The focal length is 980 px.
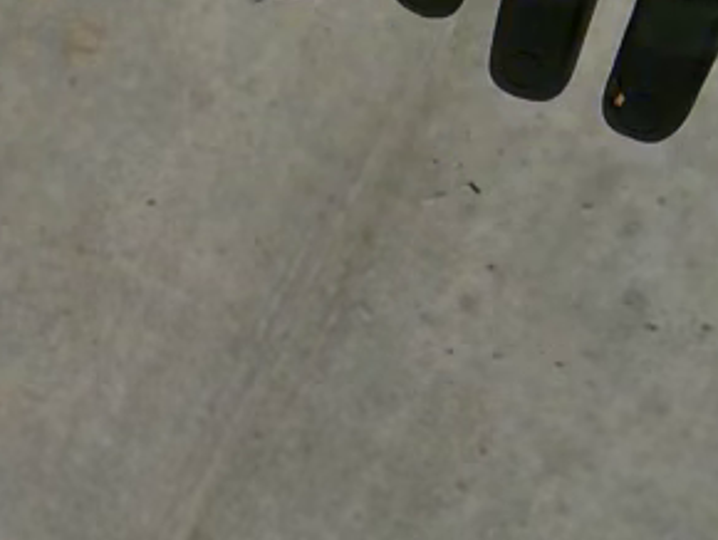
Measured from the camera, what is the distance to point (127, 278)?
73.1 centimetres

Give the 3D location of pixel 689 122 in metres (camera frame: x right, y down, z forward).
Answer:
(0.211, -0.094, 0.665)

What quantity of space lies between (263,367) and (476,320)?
0.504 feet

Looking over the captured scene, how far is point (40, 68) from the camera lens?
77.3 centimetres

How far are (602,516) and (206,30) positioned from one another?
44.9cm

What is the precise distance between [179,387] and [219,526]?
0.10 m

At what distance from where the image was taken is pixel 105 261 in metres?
0.74

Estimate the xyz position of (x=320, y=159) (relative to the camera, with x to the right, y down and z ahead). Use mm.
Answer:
(-29, -79, 713)

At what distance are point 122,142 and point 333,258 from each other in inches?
7.59

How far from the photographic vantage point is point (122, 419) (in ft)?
2.35

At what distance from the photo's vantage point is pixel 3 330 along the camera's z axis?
0.75 metres

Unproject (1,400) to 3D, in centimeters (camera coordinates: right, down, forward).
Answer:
(-28.1, 10.2, 73.8)

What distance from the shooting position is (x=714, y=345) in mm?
642

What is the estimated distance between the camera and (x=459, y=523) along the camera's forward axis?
656 mm

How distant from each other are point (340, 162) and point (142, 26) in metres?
0.20

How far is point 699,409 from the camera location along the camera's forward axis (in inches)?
25.11

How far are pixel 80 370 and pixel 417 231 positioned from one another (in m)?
0.28

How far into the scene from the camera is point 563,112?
0.68 m
